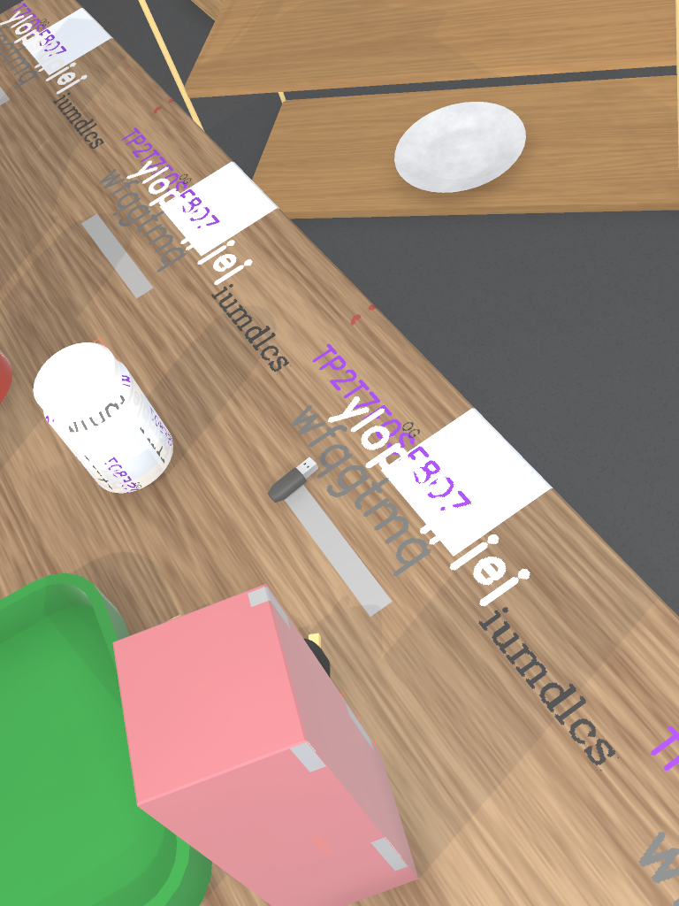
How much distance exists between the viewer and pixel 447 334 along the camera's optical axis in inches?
65.56

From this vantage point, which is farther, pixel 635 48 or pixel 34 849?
pixel 635 48

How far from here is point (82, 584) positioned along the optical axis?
67.8 centimetres

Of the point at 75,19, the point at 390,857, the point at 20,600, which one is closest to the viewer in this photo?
the point at 390,857

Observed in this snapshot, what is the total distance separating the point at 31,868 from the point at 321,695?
0.25 m

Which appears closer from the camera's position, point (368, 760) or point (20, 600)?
point (368, 760)

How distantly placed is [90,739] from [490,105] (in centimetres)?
151.8

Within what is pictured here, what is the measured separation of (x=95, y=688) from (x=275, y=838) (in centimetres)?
24.1

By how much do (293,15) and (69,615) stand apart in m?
1.34

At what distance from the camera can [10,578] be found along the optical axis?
739 millimetres

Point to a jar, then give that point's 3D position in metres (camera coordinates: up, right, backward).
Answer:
(103,417), at (0.023, -0.149, -0.688)

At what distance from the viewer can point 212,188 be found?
920 mm

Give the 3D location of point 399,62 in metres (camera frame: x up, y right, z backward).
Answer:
(0.581, 0.089, -1.615)

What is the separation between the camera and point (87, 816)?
24.48 inches

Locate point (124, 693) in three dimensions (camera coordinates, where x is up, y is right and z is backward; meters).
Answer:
(-0.095, -0.085, -0.429)

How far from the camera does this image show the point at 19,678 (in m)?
0.69

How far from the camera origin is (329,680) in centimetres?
51.2

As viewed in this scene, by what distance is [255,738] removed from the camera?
403mm

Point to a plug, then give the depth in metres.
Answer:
(292,480), 0.710 metres
